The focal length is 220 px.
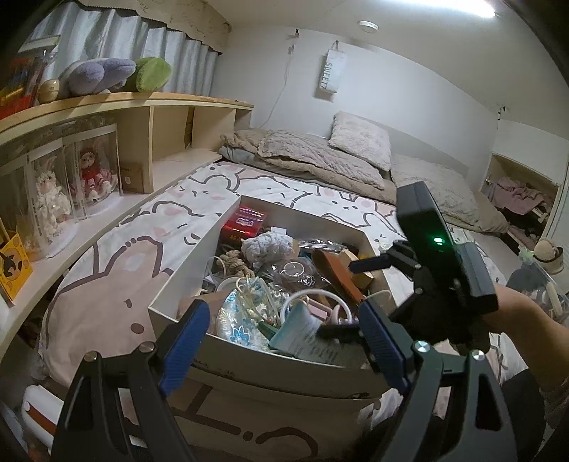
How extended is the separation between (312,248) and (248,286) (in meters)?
0.16

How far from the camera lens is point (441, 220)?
10.9 cm

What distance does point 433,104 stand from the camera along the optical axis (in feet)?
3.39

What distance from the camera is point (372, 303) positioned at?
10.4cm

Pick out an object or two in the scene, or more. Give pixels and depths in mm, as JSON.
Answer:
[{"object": "patterned bedspread", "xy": [117, 269], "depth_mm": 301}, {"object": "brown wedge", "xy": [341, 277], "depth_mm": 290}, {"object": "red packet", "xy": [244, 225], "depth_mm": 360}, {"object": "white cardboard box", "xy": [199, 256], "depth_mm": 266}, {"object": "grey yarn ball", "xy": [270, 246], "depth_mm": 317}, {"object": "blanket", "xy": [320, 156], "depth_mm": 1010}]

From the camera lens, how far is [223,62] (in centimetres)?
107.4

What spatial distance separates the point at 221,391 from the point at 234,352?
0.11 meters

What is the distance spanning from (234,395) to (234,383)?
43 mm

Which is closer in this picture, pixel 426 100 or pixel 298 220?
pixel 298 220

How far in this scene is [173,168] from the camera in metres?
0.73

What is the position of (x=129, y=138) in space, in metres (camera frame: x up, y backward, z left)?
(0.280, -0.421, 0.401)

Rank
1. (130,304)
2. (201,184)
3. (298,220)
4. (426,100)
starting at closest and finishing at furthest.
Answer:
(130,304)
(298,220)
(201,184)
(426,100)

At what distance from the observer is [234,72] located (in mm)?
1119

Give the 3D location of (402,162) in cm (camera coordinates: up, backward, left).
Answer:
(51.2, -115.3, -75.1)

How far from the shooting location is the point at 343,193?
0.95 metres

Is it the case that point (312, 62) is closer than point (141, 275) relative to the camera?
No

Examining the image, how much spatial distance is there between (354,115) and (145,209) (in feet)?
4.41

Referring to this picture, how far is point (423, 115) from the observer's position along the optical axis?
110.5cm
